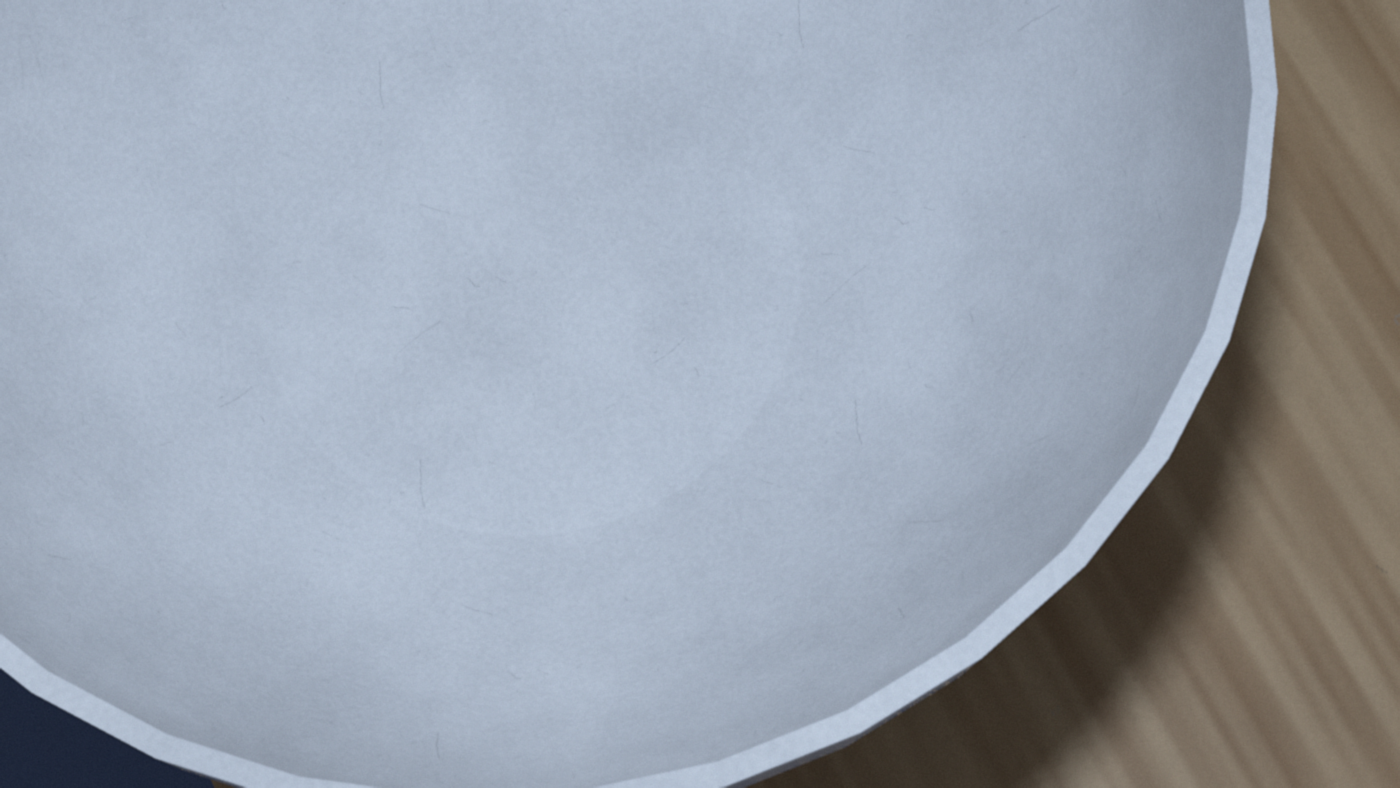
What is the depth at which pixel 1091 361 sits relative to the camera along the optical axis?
0.466 meters

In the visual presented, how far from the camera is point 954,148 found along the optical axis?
50.1 cm

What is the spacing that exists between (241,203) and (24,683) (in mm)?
114

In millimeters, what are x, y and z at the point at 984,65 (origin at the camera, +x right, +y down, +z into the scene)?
(39, -45, 498)

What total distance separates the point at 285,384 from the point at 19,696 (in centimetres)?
69.8

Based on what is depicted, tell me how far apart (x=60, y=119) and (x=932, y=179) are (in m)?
0.120

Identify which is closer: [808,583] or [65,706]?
[65,706]

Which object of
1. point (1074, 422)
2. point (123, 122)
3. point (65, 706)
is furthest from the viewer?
point (123, 122)

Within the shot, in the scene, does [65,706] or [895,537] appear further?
[895,537]

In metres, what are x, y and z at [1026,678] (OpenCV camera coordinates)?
(0.044, 0.038, 0.492)

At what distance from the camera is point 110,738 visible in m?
1.169

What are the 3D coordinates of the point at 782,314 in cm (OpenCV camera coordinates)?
(1.1, -1.1, 50.5)

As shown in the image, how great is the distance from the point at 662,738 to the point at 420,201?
0.096m

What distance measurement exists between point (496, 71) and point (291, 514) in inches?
2.84

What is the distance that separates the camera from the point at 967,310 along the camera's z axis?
1.615ft

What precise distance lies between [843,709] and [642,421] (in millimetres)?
78

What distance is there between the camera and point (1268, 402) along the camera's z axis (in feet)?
1.655

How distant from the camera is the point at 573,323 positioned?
1.656 feet

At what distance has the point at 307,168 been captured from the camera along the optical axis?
51.3 cm

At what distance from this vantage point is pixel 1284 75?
20.51 inches

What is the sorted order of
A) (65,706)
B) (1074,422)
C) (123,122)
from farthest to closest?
(123,122) → (1074,422) → (65,706)

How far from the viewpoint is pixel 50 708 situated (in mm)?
1172
